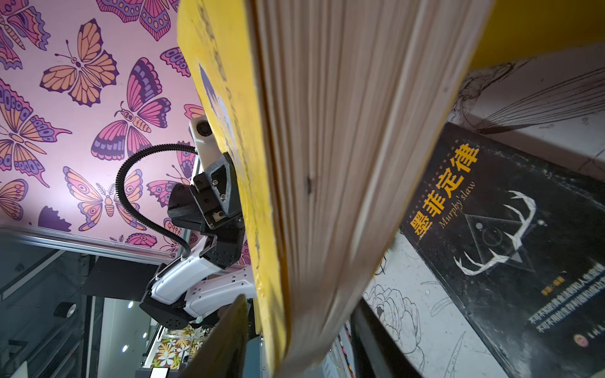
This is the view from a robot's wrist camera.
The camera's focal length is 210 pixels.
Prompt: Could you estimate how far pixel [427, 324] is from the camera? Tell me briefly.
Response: The camera sees pixel [427, 324] at a depth of 257 millimetres.

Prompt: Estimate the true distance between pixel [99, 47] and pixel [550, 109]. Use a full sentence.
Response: The direct distance between pixel [99, 47] and pixel [550, 109] works out to 901 millimetres.

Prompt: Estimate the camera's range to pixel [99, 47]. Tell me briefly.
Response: Pixel [99, 47] lies at roughly 576 millimetres from the camera.

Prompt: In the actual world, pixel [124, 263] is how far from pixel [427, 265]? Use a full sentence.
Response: The vector from pixel [124, 263] to pixel [427, 265] has a length of 993 millimetres.

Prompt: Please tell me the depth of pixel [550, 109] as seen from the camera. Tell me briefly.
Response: The camera's distance to pixel [550, 109] comes out to 196 millimetres.

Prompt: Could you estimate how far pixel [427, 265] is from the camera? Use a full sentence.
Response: In this image, the depth of pixel [427, 265] is roughly 258 millimetres.

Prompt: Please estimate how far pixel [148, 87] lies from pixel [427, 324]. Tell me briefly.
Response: The 3D distance between pixel [148, 87] and pixel [427, 324] comes to 810 millimetres.

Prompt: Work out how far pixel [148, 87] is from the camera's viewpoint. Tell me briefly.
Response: The scene depth at pixel [148, 87] is 619 millimetres.

